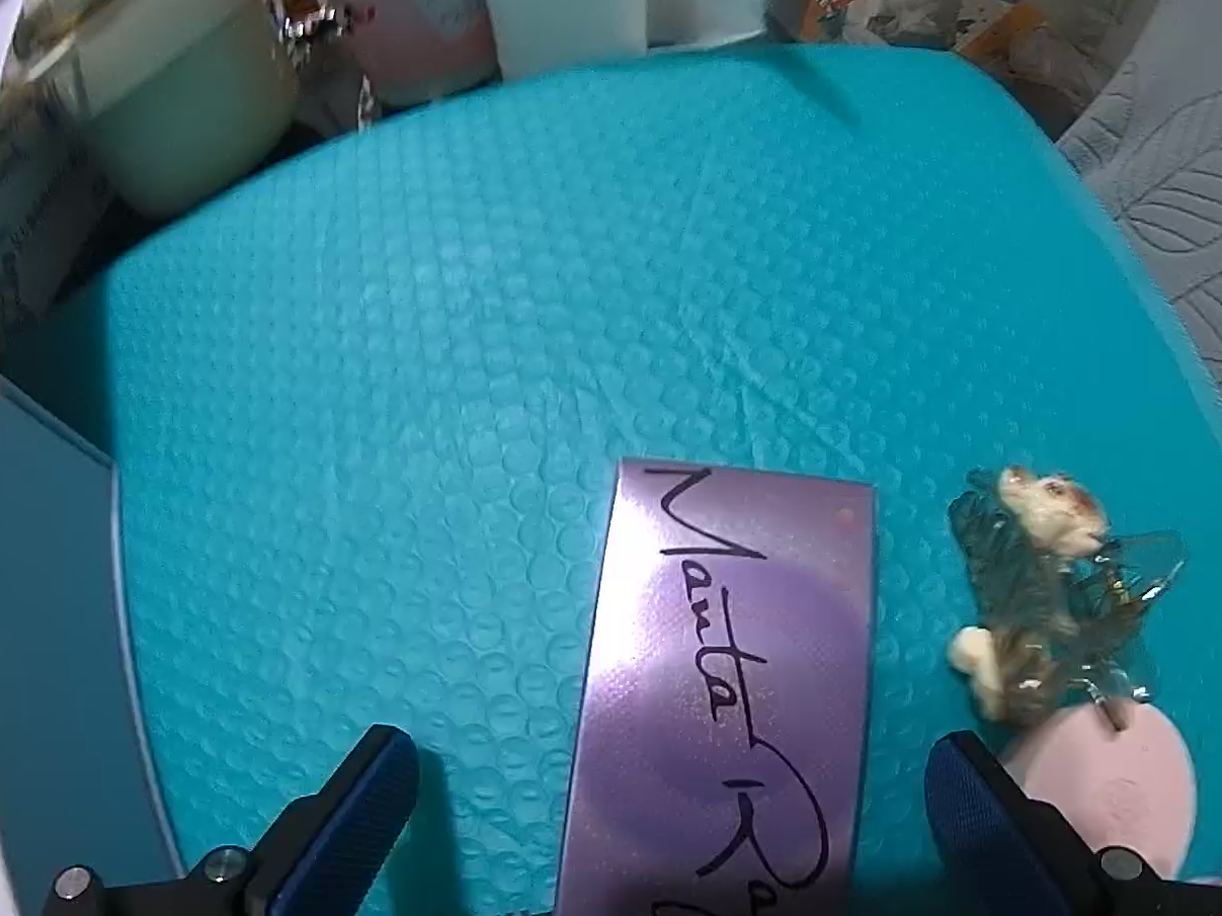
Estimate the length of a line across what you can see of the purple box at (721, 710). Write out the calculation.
Actual span ≈ 4.8 cm
Edges: (584, 693), (864, 728)
Apparent span = √((864 − 584)² + (728 − 693)²) = 282 px
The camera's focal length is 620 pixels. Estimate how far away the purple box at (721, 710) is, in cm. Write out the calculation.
Depth = focal length × actual span / apparent span = 620 × 4.8 / 282 = 10.6 cm
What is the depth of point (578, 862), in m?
0.094
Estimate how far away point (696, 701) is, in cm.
10.1
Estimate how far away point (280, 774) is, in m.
0.109
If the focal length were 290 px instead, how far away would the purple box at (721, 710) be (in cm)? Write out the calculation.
Depth = focal length × actual span / apparent span = 290 × 4.8 / 282 = 4.9 cm
